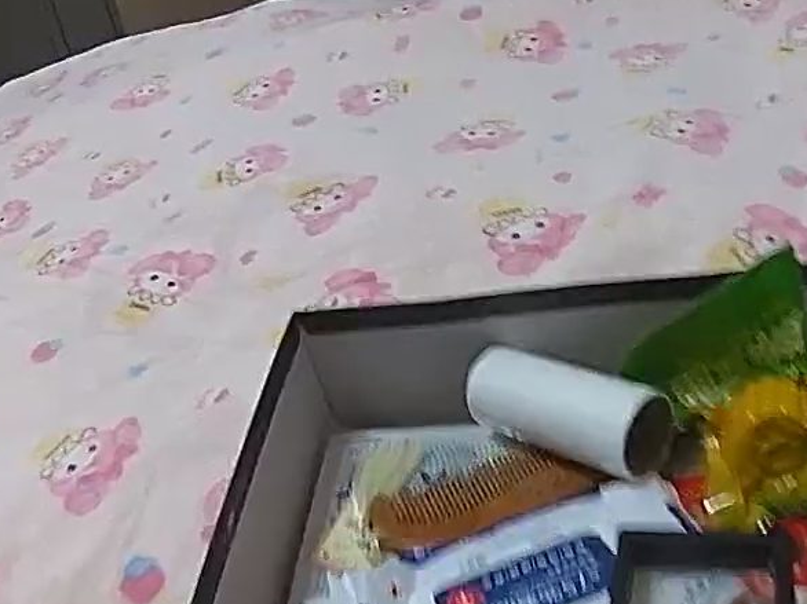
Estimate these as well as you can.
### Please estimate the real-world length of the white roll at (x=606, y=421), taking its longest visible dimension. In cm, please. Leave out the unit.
10.7

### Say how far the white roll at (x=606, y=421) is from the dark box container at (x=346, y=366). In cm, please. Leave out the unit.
15.6

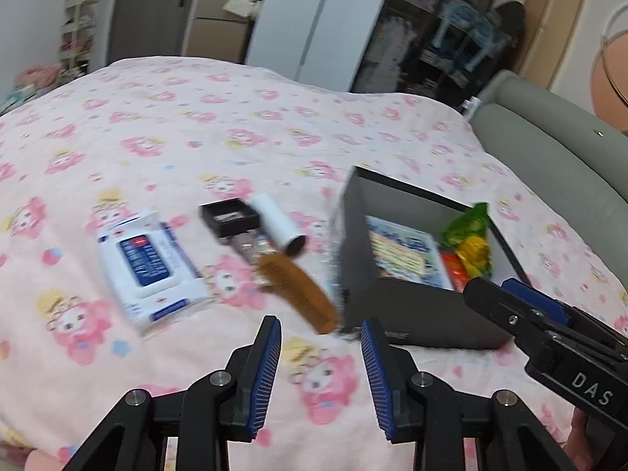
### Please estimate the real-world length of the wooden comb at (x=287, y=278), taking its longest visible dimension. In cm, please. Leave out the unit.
12.3

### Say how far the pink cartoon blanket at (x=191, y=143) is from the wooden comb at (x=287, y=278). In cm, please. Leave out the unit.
38.7

